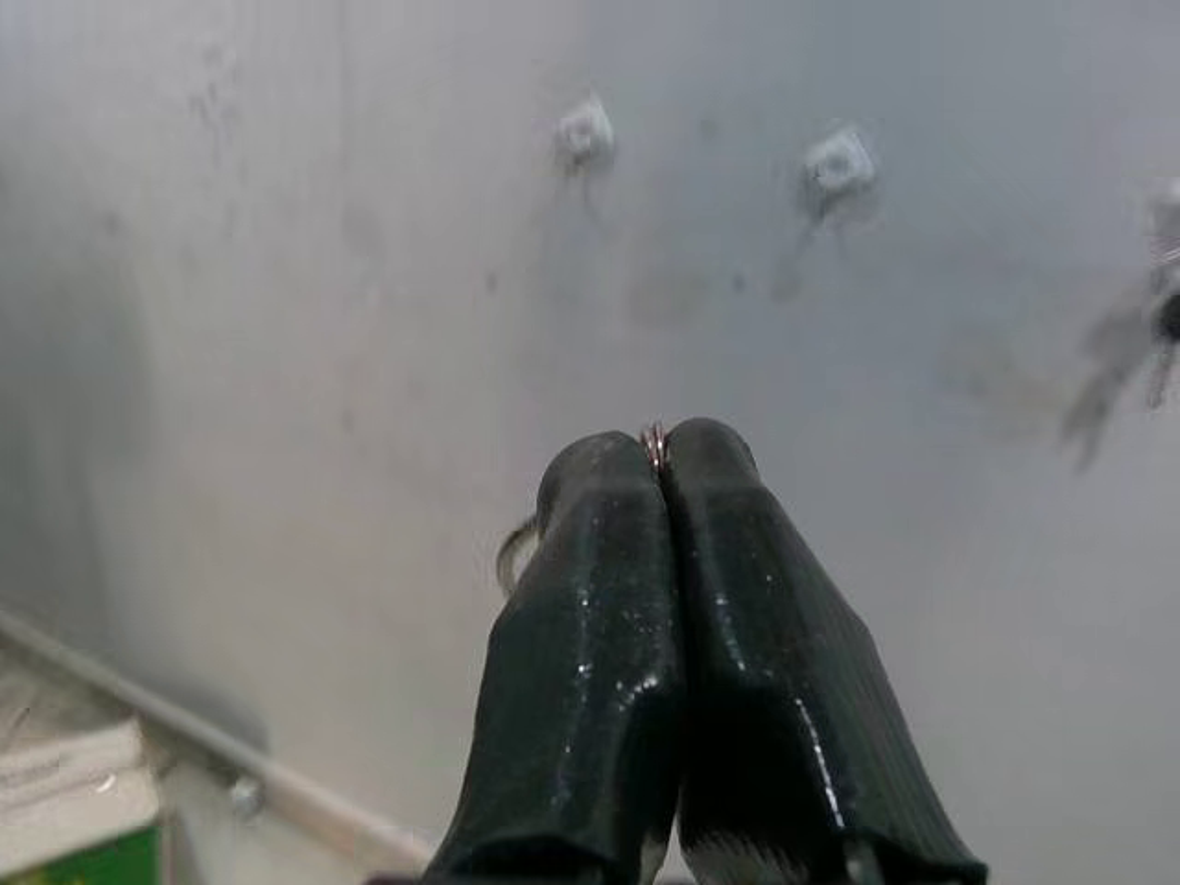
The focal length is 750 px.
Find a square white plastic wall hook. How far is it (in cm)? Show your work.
Location: (583, 129)
Edges: (556, 146), (609, 123)
Size in pixels = √((609 − 556)² + (146 − 123)²) = 58 px
Actual size ≈ 5.4 cm
Distance from the camera = focal length × actual size ÷ size in pixels = 750 × 5.4 ÷ 58 = 69.8 cm
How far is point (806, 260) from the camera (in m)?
0.625
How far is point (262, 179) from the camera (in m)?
0.865
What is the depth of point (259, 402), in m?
0.920
